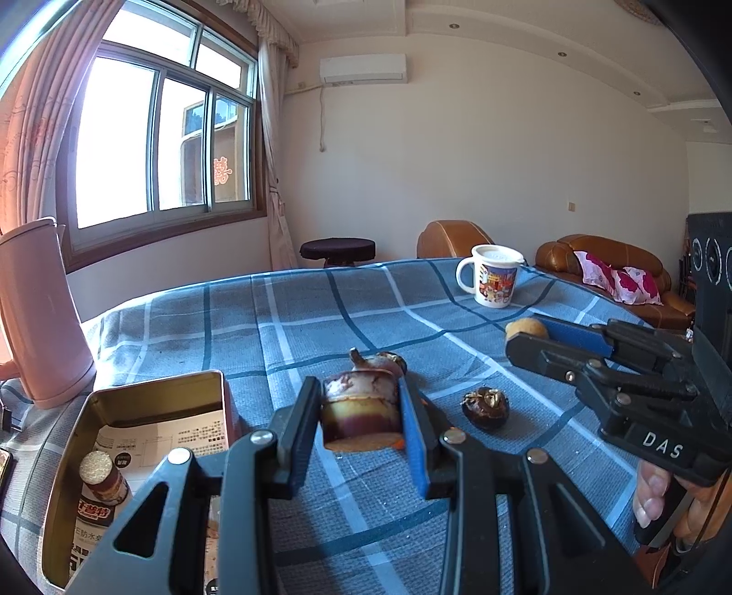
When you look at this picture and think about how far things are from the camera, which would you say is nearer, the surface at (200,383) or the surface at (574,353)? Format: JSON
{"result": "surface at (574,353)"}
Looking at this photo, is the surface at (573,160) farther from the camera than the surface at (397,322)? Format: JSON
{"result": true}
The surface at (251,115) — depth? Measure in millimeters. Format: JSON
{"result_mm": 1794}
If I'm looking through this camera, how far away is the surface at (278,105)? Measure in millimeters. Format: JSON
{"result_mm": 1854}
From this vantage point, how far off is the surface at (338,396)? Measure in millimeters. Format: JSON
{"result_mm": 106}
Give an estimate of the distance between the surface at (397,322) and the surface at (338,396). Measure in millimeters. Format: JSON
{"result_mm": 317}
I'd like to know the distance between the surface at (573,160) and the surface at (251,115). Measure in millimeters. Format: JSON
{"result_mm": 3081}
